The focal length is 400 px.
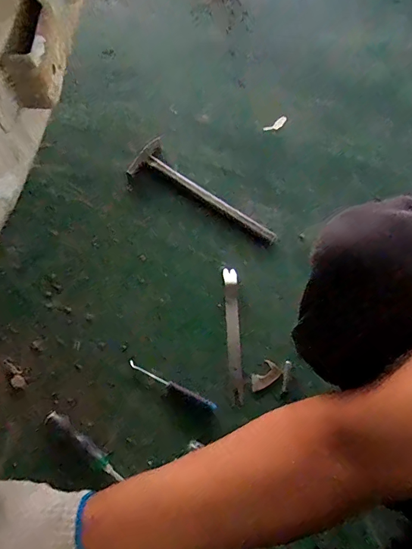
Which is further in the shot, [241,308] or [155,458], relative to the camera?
[241,308]

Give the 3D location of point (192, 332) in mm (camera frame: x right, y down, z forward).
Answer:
(-24, 102, 710)

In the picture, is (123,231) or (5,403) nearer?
(5,403)

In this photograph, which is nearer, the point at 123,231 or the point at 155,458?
the point at 155,458

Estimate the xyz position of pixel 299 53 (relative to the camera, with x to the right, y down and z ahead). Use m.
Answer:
(0.216, -0.509, 0.932)

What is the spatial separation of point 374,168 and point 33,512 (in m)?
0.780

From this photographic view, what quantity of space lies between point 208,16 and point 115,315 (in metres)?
0.703

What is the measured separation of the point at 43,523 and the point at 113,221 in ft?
1.718

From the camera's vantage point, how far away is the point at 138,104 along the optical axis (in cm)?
82.2

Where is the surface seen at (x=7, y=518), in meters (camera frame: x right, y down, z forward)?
(-0.159, 0.196, 0.325)

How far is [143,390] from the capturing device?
669mm

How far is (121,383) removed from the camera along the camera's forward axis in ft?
2.204

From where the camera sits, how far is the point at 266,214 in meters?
0.764

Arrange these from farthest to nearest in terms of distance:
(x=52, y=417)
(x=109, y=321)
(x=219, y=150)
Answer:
1. (x=219, y=150)
2. (x=109, y=321)
3. (x=52, y=417)

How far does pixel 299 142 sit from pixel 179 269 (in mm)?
361

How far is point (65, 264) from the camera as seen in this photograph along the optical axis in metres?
0.729

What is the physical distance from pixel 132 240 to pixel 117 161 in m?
0.165

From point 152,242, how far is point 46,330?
0.239m

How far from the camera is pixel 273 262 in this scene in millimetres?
733

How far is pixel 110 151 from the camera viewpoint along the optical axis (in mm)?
790

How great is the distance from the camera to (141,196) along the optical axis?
2.507 feet

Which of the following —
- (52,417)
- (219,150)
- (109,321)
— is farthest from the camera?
(219,150)

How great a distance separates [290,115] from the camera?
82.8 centimetres
